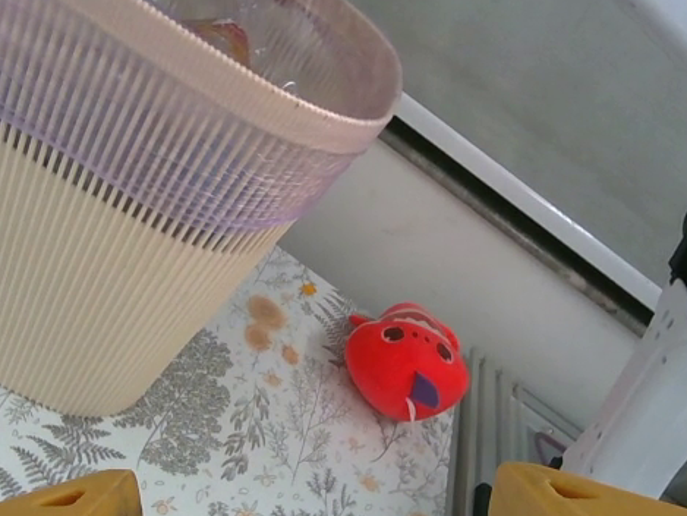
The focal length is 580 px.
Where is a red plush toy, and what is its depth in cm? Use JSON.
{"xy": [406, 364], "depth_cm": 55.4}
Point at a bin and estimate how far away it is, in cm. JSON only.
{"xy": [91, 266], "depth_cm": 32.0}
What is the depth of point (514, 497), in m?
0.083
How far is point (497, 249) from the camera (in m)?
0.774
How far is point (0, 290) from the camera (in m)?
0.348
